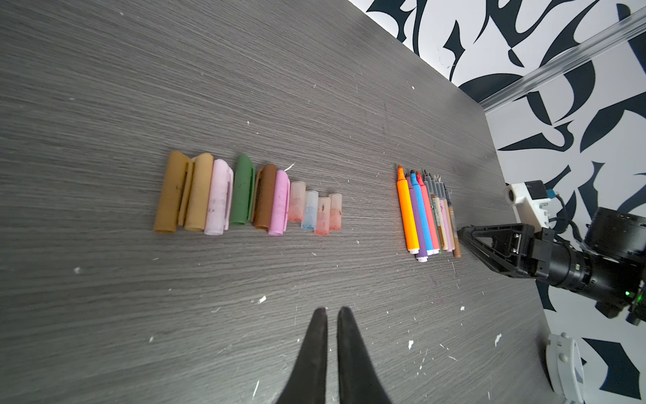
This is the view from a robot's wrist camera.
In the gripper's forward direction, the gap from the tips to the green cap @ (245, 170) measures 12.7 cm.
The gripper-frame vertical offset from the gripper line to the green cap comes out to 1.5 cm up.
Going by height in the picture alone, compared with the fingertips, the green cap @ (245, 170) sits higher.
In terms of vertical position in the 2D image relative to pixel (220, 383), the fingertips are further up.
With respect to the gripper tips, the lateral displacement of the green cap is 7.4 cm left.
